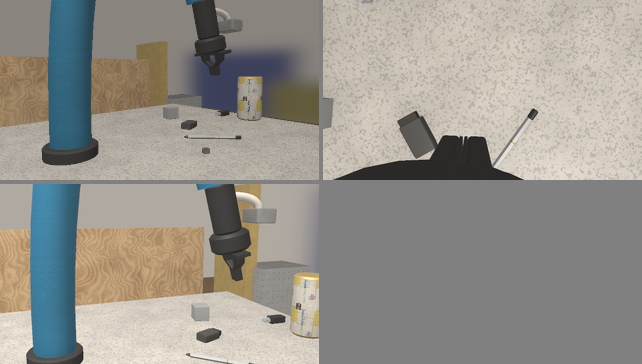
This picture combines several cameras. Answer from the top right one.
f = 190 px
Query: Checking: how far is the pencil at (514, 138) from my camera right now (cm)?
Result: About 21.7 cm
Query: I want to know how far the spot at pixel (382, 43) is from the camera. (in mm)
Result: About 224 mm
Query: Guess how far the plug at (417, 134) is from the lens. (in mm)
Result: About 209 mm
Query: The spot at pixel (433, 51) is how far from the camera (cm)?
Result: About 22.4 cm
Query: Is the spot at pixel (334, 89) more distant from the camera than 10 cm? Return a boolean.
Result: True
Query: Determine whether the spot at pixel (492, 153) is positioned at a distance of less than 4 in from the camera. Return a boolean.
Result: False
